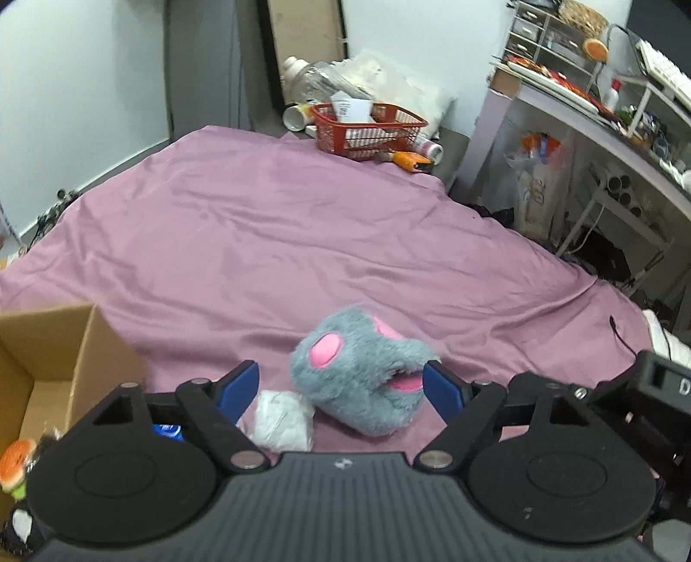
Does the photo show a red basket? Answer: yes
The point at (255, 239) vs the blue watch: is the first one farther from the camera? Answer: no blue watch visible
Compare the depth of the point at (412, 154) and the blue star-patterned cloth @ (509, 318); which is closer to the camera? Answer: not in frame
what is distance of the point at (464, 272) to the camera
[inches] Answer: 13.4
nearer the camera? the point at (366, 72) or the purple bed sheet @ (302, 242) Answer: purple bed sheet @ (302, 242)
